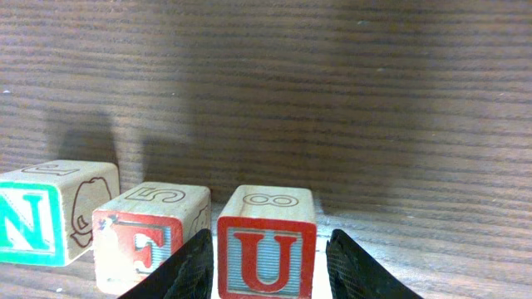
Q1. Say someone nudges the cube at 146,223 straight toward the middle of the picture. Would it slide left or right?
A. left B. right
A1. B. right

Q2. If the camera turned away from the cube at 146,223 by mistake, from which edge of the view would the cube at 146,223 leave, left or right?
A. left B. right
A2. A. left

